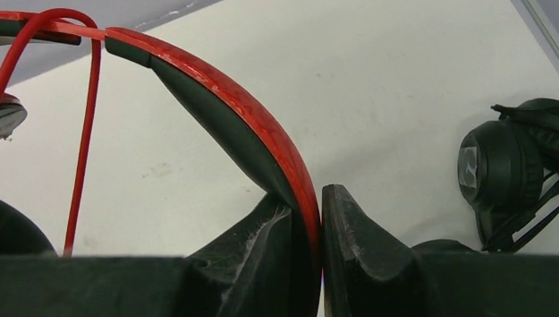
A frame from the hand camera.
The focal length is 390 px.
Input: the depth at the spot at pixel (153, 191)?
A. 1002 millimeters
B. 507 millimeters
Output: B
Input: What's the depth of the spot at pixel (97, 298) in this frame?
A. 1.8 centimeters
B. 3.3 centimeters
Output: B
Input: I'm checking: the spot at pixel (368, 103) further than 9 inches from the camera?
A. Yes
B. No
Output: A
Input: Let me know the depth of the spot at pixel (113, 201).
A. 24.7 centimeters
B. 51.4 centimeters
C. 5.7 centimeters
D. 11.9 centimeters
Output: B
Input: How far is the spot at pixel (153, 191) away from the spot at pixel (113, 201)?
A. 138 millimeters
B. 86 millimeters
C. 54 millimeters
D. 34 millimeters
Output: C
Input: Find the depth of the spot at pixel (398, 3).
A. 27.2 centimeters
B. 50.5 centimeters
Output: B
